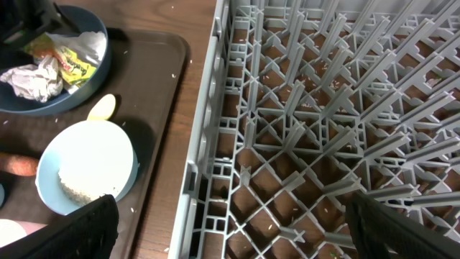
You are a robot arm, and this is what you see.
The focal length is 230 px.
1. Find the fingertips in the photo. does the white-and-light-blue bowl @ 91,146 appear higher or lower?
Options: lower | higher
higher
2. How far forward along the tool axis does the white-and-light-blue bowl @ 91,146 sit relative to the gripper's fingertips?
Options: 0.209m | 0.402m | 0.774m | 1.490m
0.209m
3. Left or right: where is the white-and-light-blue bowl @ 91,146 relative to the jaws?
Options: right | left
left
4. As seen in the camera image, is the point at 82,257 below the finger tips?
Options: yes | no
yes
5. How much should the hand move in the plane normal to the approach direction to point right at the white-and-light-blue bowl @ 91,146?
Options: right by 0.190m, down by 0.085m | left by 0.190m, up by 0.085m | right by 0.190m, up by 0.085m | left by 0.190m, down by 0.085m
left by 0.190m, down by 0.085m
